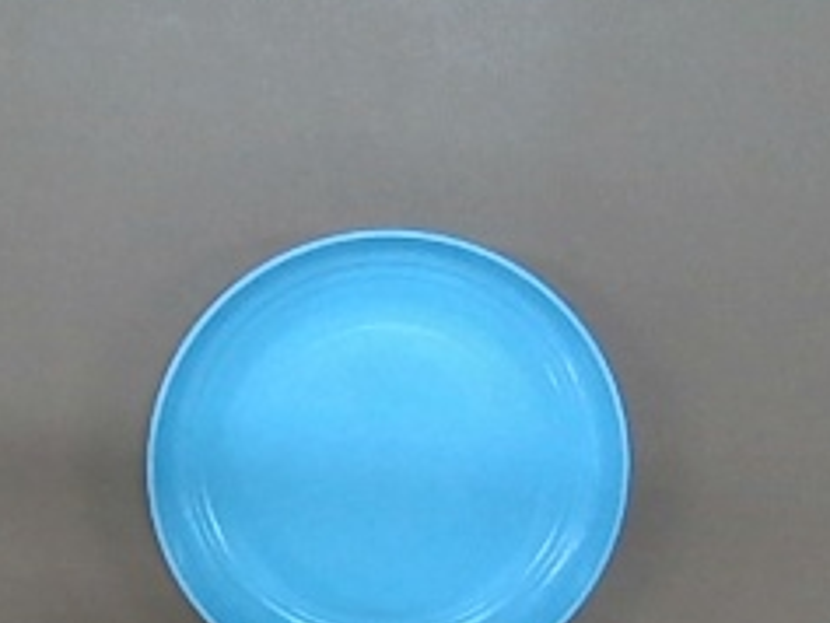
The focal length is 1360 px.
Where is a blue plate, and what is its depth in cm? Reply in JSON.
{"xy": [386, 425], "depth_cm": 56.8}
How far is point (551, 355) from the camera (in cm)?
55.7
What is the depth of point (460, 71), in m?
0.546
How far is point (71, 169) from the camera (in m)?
0.553
